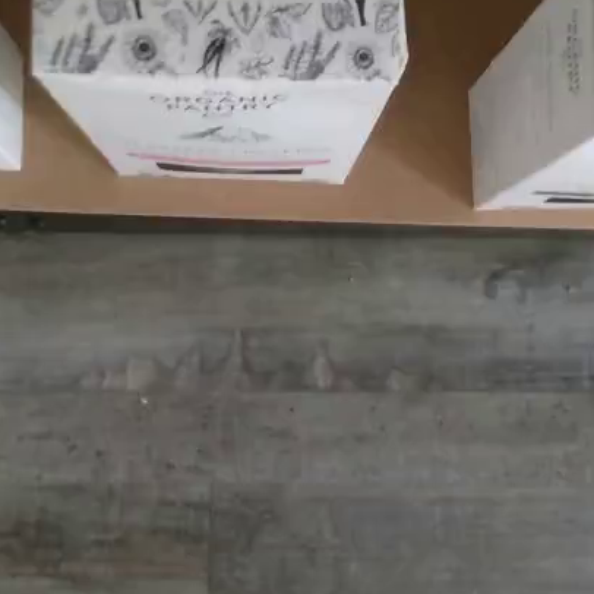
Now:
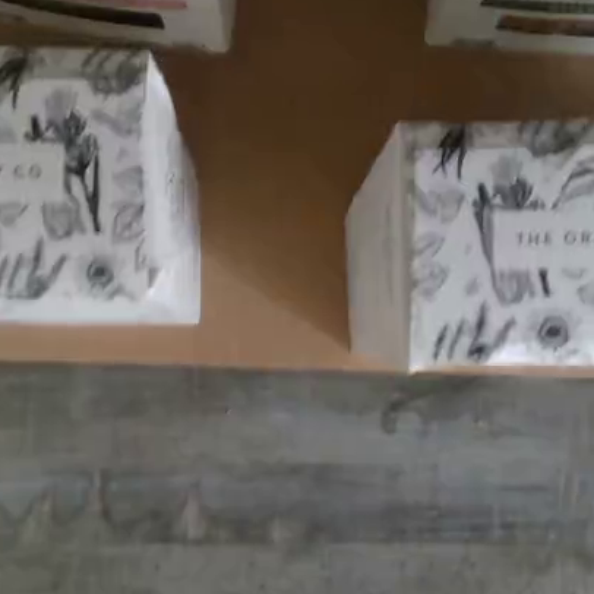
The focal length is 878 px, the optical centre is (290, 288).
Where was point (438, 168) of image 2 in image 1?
out of view
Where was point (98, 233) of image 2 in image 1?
[364, 26]
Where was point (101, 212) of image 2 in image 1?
[366, 10]
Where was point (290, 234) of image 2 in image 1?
[420, 109]
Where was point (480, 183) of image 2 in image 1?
out of view
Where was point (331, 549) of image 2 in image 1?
[441, 397]
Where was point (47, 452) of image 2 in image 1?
[195, 313]
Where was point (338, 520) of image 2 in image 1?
[447, 372]
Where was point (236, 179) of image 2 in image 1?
hidden
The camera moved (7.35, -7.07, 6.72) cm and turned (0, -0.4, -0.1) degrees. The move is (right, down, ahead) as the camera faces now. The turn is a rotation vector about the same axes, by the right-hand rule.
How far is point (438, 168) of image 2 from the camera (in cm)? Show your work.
In image 1: out of view, so can't triangulate
Estimated depth ≈ 22.0 cm
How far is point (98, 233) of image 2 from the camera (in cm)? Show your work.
In image 1: (364, 26)
Lens distortion: small
Without the rotation = (364, 26) rotated by (0, 0.4, 0.1) degrees = (371, 26)
Parallax in x = 371 - 98 = 273 px
Pixels from centre = 371 - 290 = 81 px
Depth = (focal length · move right - pixels from centre · move ahead) / parallax = (878 · 7.35 - 81 · 6.72) / 273 = (6453.3 - 544.32) / 273 = 5908.98 / 273 = 21.6 cm
